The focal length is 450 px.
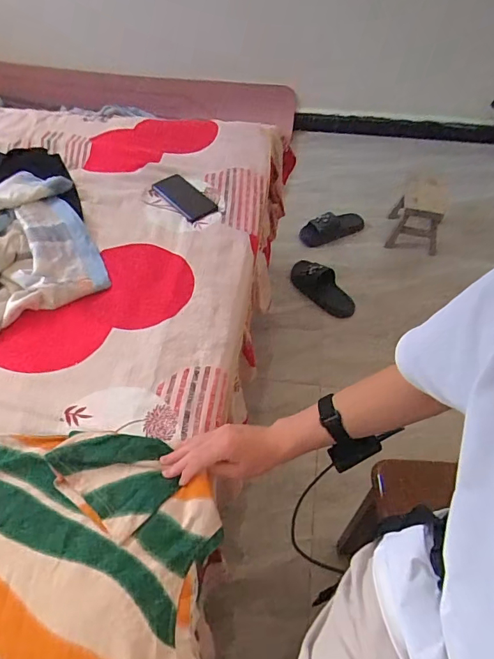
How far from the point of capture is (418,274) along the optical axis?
1.59 metres

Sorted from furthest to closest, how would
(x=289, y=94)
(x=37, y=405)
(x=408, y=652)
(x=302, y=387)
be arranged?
1. (x=289, y=94)
2. (x=302, y=387)
3. (x=37, y=405)
4. (x=408, y=652)

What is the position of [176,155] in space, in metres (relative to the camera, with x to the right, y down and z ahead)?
(-0.176, -0.435, 1.115)

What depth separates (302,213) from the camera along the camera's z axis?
1.78 meters

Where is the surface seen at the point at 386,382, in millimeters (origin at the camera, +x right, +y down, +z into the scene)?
(182, 70, 582)

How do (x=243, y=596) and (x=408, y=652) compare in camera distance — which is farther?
(x=243, y=596)

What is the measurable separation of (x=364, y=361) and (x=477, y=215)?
707 mm

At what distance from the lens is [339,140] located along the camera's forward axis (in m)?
2.11

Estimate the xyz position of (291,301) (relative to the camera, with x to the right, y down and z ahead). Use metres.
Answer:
(0.149, -0.095, 1.493)

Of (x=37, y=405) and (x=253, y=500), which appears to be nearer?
(x=37, y=405)

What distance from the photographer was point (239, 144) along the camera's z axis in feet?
3.83

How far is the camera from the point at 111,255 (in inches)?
35.48

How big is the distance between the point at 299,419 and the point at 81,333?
45.2 cm

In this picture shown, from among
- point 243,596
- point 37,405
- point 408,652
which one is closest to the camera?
point 408,652

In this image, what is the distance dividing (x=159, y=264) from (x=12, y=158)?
47.3cm

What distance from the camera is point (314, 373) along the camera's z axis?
1.36 meters

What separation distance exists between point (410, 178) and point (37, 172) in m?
1.53

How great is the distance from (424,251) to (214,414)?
1.28 meters

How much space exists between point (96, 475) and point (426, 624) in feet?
1.39

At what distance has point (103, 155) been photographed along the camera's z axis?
1129mm

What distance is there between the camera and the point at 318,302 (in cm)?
149.8

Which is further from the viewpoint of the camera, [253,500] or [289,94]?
[289,94]

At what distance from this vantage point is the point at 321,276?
1.51 metres
